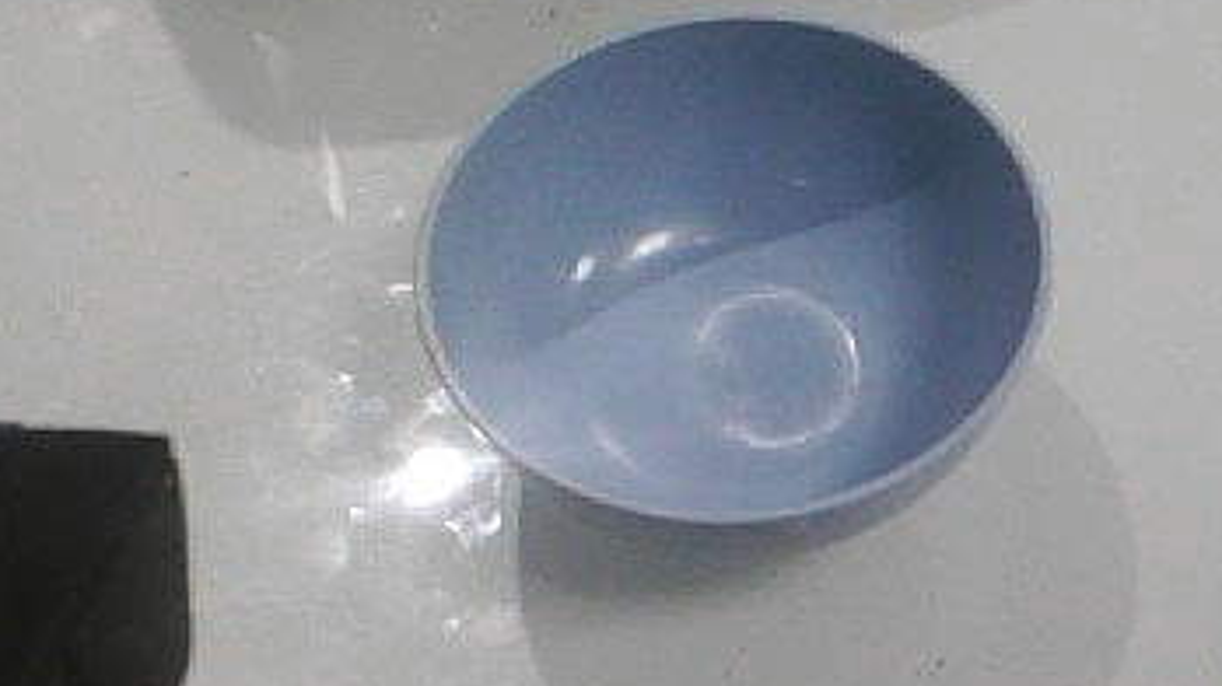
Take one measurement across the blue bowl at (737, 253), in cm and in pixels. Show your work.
Actual size ≈ 13.3 cm
Edges: (421, 271), (1045, 271)
Size in the image = 1045 − 421 = 624 px
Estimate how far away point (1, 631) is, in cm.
8.7
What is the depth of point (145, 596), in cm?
10.0
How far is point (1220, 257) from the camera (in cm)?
42.6
